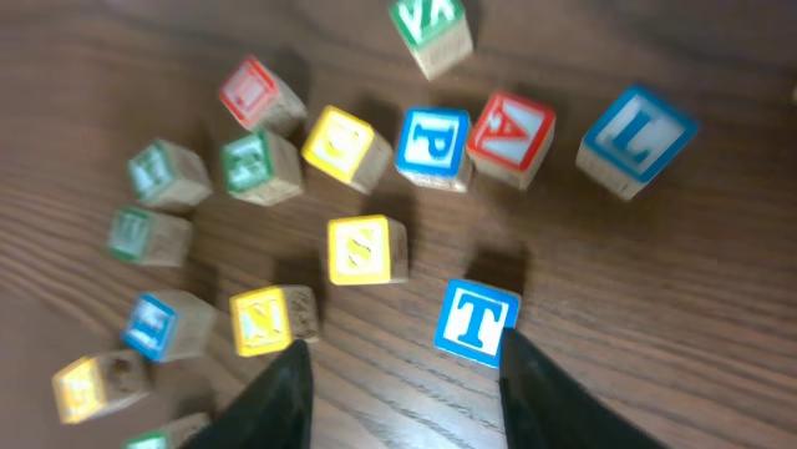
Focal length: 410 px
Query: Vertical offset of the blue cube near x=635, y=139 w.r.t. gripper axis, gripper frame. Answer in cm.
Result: 3.5 centimetres up.
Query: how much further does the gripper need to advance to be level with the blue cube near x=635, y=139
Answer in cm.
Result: 8.7 centimetres.
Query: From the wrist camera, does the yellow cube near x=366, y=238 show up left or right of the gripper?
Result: Left.
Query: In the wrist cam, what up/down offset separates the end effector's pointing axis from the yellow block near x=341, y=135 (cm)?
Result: 2.7 centimetres up.
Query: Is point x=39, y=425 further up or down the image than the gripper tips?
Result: Down.
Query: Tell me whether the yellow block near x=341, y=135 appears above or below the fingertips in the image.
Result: Above.
